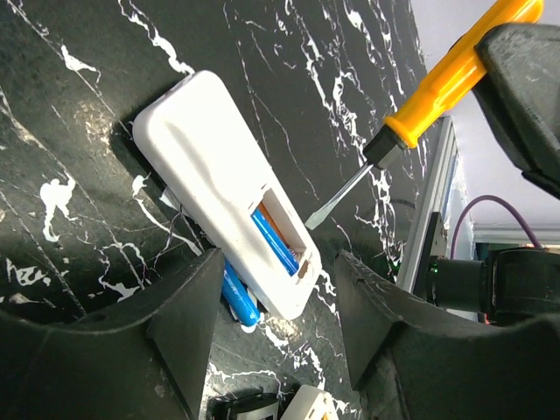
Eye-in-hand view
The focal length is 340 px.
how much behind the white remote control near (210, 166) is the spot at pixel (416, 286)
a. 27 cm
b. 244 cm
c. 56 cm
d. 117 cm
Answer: a. 27 cm
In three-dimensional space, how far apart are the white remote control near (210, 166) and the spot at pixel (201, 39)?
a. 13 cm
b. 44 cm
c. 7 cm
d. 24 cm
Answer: c. 7 cm
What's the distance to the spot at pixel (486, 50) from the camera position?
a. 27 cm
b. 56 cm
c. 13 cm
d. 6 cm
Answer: c. 13 cm
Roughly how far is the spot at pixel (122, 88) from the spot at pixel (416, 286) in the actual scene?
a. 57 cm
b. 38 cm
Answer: b. 38 cm
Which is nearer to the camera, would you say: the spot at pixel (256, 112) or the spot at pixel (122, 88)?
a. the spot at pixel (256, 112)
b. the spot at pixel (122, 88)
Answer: b. the spot at pixel (122, 88)
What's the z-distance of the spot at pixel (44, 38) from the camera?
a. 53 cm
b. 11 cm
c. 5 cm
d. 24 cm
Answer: b. 11 cm
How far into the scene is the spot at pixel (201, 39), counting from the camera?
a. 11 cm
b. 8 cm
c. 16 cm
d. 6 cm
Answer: c. 16 cm
